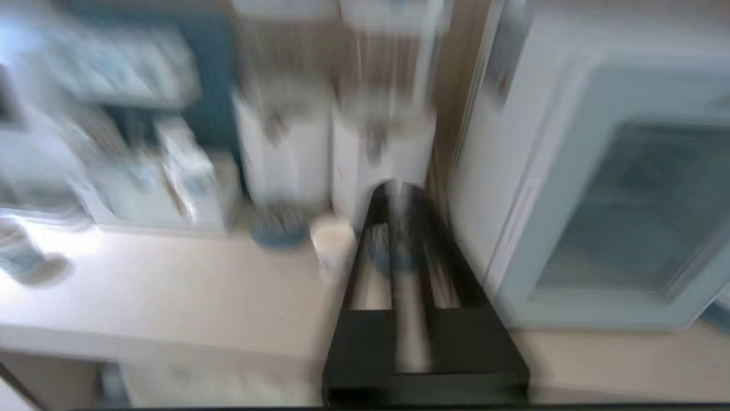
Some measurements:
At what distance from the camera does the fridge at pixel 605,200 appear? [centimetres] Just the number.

79.7

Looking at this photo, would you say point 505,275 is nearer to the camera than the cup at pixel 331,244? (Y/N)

Y

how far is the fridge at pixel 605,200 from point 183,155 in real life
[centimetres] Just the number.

85.9

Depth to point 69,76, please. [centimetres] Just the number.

67.3

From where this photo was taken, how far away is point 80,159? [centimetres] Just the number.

74.0

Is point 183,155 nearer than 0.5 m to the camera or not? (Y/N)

N

